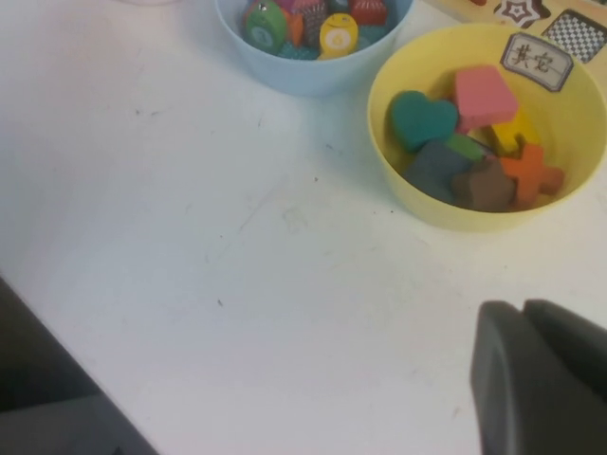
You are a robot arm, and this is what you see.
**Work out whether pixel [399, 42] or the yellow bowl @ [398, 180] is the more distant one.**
pixel [399, 42]

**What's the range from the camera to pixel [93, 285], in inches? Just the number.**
12.6

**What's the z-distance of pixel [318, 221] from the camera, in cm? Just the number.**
32.6

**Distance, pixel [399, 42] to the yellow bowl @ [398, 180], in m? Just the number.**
0.133

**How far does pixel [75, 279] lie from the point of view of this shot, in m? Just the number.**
0.322

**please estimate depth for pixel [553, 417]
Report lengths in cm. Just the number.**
7.1

